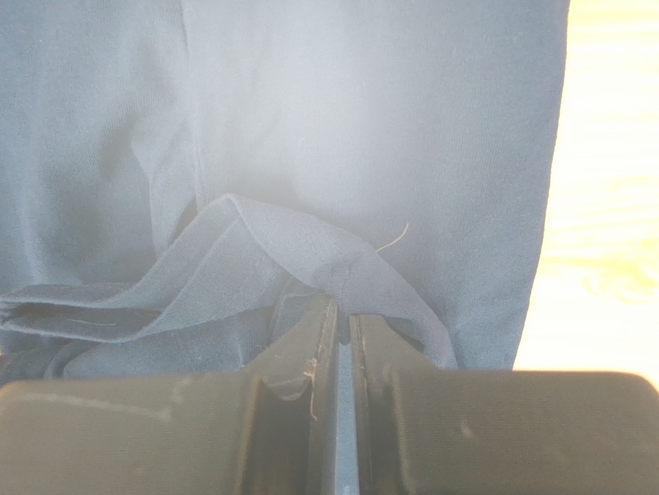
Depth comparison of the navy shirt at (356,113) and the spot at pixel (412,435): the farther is the navy shirt at (356,113).
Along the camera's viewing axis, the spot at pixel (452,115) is 12.8 centimetres out.
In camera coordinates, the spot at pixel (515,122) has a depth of 12.6 centimetres.
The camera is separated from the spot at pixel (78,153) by 14.5 centimetres.
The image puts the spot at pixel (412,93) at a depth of 12.8 centimetres.
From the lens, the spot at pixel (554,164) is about 13.3 centimetres away.
